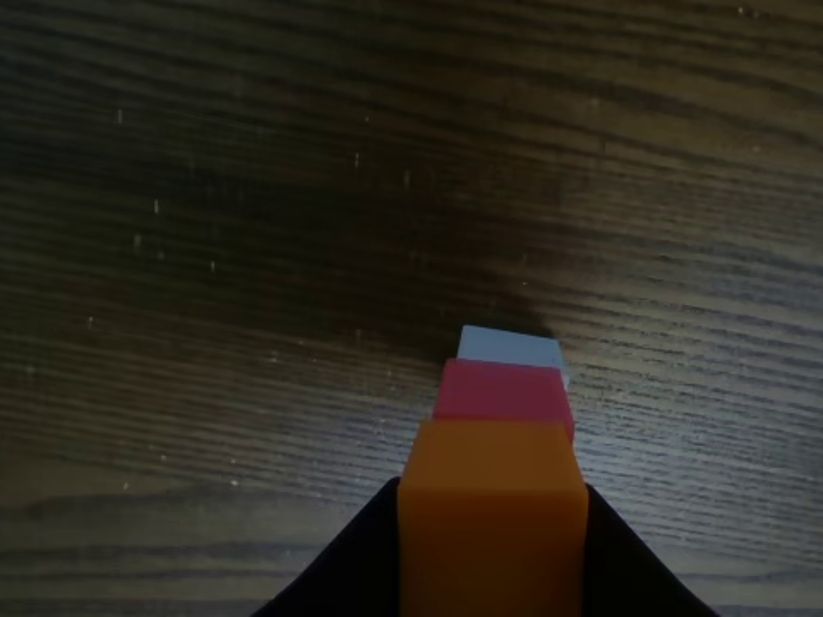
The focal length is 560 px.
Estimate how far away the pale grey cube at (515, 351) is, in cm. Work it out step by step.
Physical size ≈ 2.6 cm
Edge pixels: (462, 337), (564, 365)
Size in pixels = √((564 - 462)² + (365 - 337)²) = 106 px
Distance = focal length × physical size / size in pixels = 560 × 2.6 / 106 = 13.7 cm
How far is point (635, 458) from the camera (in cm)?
15.8
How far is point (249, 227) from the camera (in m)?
0.143
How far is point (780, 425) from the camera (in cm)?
15.5
